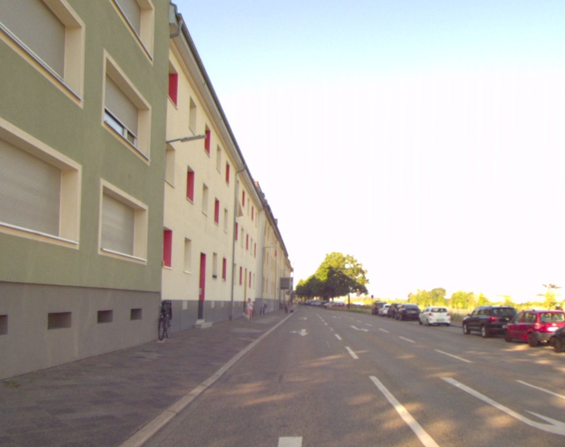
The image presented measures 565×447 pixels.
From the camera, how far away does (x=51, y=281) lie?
8.68m

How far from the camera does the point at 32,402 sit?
261 inches

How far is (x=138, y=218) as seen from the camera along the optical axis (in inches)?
540

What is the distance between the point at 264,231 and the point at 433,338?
26.2 meters

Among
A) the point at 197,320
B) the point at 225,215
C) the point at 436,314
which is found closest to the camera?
the point at 197,320

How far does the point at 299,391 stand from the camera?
315 inches

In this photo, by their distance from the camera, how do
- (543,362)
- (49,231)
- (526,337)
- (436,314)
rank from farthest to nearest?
(436,314) > (526,337) > (543,362) > (49,231)

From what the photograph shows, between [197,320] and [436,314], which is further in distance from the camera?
[436,314]

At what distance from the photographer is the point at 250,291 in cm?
3971

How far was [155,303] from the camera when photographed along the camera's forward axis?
14438 mm

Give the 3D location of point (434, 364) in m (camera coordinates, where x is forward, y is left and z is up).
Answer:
(11.82, -4.10, -3.78)

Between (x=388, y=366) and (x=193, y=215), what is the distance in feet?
39.1

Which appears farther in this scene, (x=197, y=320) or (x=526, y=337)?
(x=197, y=320)

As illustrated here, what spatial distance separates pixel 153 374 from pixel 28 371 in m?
2.41

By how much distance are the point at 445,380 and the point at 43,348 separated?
25.9 ft

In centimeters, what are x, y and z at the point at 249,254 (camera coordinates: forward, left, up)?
(3879, 269, -272)

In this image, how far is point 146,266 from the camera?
13644 millimetres

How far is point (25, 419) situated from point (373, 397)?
5163 millimetres

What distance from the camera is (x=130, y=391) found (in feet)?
25.3

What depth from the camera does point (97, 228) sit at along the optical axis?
34.8ft

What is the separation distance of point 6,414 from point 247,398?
3.47m

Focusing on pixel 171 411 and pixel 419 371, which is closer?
pixel 171 411

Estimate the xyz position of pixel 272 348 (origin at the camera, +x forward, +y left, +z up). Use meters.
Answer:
(15.02, 0.34, -4.22)
